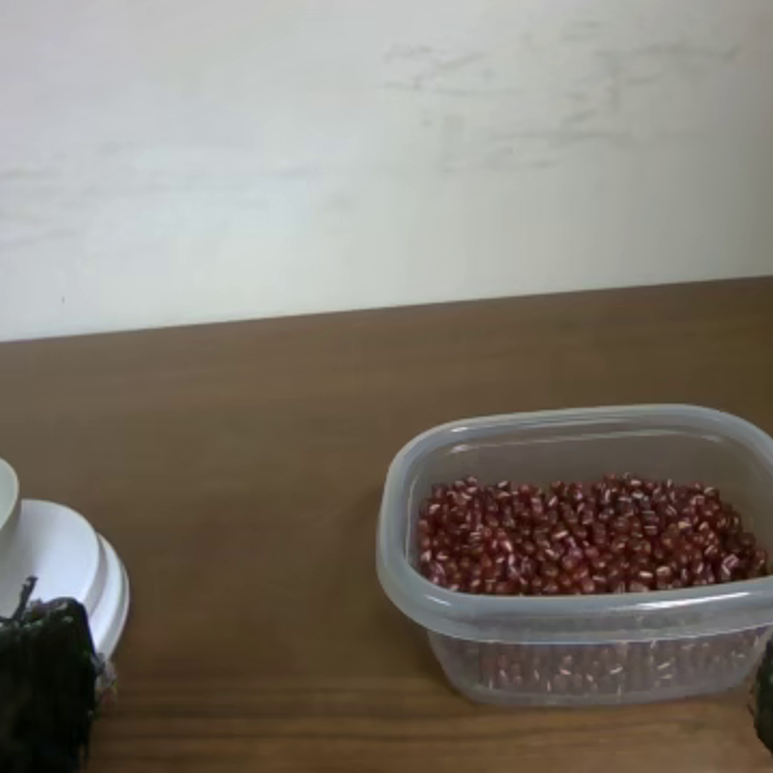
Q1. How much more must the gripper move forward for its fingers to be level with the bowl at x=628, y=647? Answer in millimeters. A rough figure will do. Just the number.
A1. 106

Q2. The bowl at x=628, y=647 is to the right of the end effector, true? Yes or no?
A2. yes

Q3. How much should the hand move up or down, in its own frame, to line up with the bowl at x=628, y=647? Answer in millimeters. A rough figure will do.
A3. 107 down

